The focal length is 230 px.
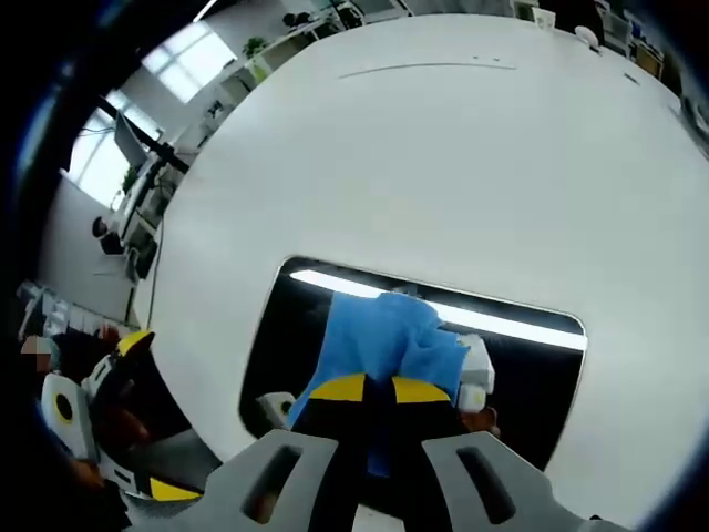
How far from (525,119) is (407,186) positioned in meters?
0.16

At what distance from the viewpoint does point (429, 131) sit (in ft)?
0.63

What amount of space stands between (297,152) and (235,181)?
12.0cm

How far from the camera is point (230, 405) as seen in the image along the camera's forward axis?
168 millimetres

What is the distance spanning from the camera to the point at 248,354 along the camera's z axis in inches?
7.02

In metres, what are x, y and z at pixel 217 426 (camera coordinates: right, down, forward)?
(-0.158, 0.163, 0.166)

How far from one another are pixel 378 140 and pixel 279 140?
171 millimetres

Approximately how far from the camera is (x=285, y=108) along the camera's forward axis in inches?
13.26

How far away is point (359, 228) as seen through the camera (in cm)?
17.9

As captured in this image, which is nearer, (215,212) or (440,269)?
(440,269)

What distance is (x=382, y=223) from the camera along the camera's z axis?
173mm

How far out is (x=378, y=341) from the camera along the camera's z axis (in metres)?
0.11

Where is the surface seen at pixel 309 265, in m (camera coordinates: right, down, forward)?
(-0.046, -0.004, 0.178)

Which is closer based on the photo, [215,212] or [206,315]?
[206,315]

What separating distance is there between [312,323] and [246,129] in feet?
1.49

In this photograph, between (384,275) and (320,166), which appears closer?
(384,275)

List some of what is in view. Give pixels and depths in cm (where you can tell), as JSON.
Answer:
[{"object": "blue cleaning cloth", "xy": [382, 337], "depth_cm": 11.3}, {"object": "mirror", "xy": [532, 382]}]

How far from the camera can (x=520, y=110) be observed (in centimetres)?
16.4
